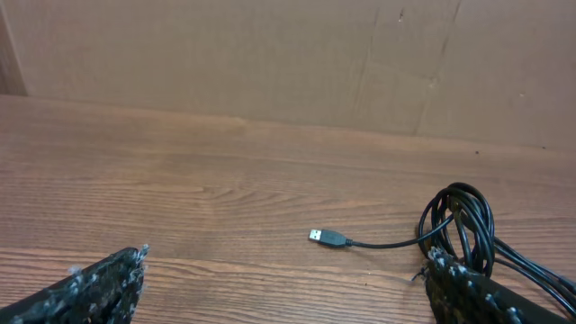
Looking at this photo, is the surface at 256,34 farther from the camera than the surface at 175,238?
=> yep
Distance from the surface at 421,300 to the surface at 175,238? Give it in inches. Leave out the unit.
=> 10.2
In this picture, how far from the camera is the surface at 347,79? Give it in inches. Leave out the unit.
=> 22.9
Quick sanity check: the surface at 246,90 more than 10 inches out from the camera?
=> yep
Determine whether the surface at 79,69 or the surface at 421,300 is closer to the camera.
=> surface at 421,300
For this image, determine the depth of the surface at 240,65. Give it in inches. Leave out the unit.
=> 22.2
